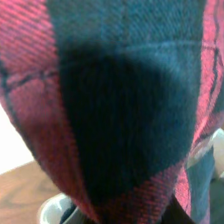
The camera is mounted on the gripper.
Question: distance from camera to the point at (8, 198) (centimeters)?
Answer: 49.6 centimeters

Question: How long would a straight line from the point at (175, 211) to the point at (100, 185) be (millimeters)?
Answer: 24 millimeters

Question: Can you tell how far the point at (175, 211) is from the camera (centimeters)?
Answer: 5.9 centimeters

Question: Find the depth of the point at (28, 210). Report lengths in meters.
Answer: 0.468 meters

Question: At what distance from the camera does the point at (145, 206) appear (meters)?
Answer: 0.058 meters

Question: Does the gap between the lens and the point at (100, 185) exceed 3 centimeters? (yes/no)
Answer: yes

